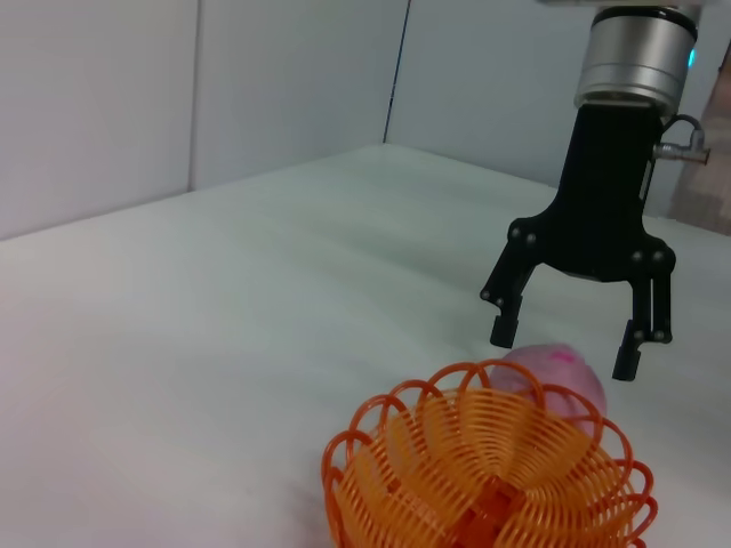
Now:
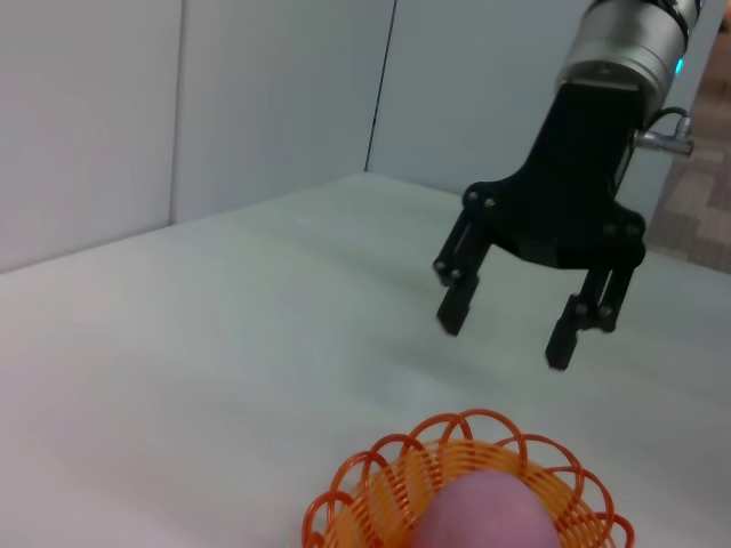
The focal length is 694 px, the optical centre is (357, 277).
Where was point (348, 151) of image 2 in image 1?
[367, 121]
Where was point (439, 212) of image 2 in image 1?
[458, 182]
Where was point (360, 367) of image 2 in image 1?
[378, 325]
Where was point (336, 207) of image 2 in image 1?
[354, 176]
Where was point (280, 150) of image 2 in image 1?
[298, 118]
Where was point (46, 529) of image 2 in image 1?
[70, 469]
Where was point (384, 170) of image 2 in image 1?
[403, 140]
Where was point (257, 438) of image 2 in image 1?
[276, 390]
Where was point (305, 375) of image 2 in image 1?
[324, 332]
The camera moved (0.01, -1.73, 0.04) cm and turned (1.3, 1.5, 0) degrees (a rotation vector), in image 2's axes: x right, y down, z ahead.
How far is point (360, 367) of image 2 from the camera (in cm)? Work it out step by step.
Match in image 1: (378, 325)
Lens distortion: small
With the camera's turn undone = (378, 325) rotated by (-1.3, -1.5, 0) degrees = (360, 341)
Disparity in y = 341 - 367 = -26 px
Pixels from centre = 341 - 277 = 64 px
Depth = (focal length × move down - pixels from centre × move ahead) / disparity = (694 × (-1.73) - 64 × 0.04) / (-26) = (-1200.62 - 2.56) / (-26) = -1203.18 / (-26) = 46.3 cm
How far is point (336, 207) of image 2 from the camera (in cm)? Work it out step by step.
Match in image 1: (354, 176)
Lens distortion: small
With the camera's turn undone = (354, 176) rotated by (-1.3, -1.5, 0) degrees = (336, 192)
Disparity in y = 192 - 207 = -15 px
Pixels from centre = 192 - 277 = -85 px
Depth = (focal length × move down - pixels from centre × move ahead) / disparity = (694 × (-1.73) - (-85) × 0.04) / (-15) = (-1200.62 - (-3.4)) / (-15) = -1197.22 / (-15) = 79.8 cm
